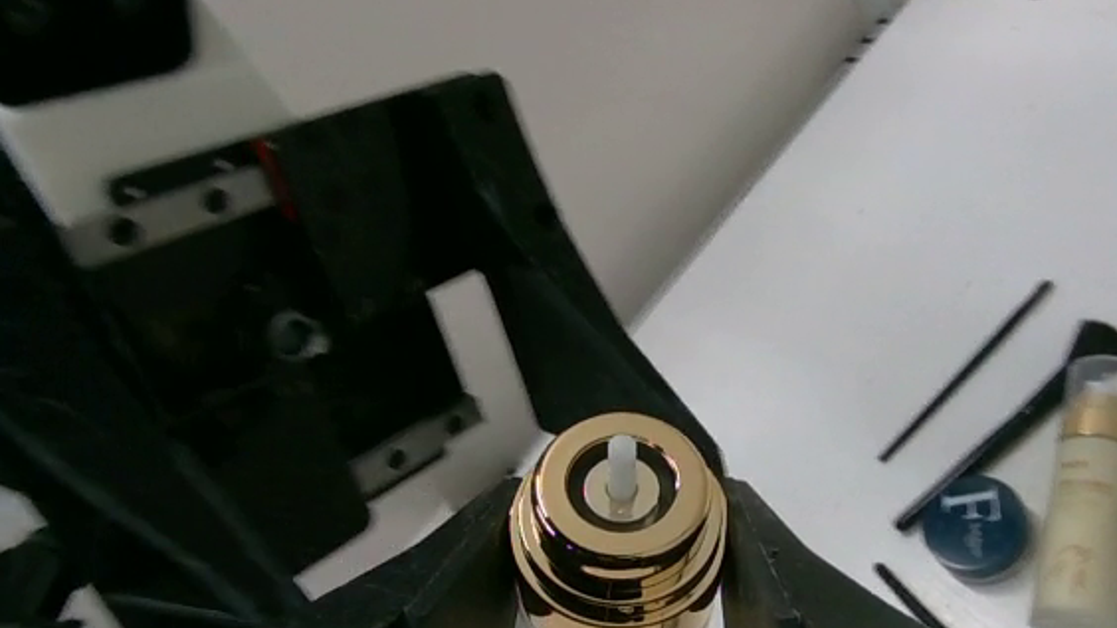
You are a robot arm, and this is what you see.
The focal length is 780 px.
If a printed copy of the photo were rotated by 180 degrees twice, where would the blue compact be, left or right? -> Right
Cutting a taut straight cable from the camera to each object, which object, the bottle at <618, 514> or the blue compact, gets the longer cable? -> The blue compact
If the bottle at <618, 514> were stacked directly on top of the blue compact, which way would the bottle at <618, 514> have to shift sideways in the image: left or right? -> Right
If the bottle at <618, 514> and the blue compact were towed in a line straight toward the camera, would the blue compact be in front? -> No
